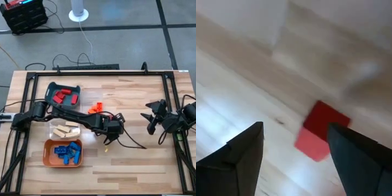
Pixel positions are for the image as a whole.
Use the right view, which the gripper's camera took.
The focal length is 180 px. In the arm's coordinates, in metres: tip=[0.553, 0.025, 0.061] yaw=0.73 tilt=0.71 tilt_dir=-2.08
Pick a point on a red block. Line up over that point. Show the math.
Red block: at (322, 130)
Where the gripper would land: (322, 104)
Error right in the picture ≈ 0.007 m
Error up in the picture ≈ -0.015 m
Picture right, in the arm's axes = (cos(yaw), sin(yaw)) = (cos(0.73), sin(0.73)) = (0.745, 0.667)
Picture up, in the arm's axes = (-sin(yaw), cos(yaw)) = (-0.667, 0.745)
Move = error right × picture right + error up × picture up = 0.007 × (0.745, 0.667) + (-0.015) × (-0.667, 0.745) = (0.015, -0.007) m
Goal = tip + move = (0.553, 0.025) + (0.015, -0.007) = (0.568, 0.018) m
Length of the move = √(0.015² + (-0.007)²) = 0.017 m
Lined up before the move (within 0.02 m)? 0.017 < 0.02, so yes
